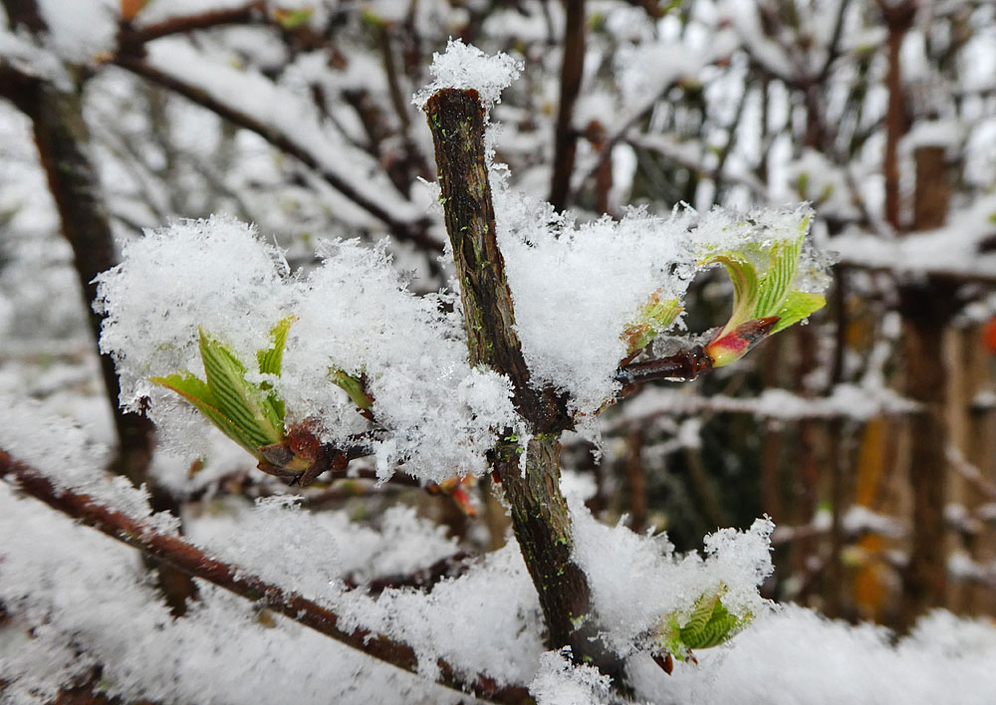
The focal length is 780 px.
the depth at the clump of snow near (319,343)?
around 0.111 meters
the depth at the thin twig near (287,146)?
around 0.299 meters
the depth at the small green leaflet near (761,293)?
around 0.122 meters
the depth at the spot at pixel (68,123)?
around 0.226 meters
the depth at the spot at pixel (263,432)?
around 0.109 meters
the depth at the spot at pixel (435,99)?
around 0.099 meters
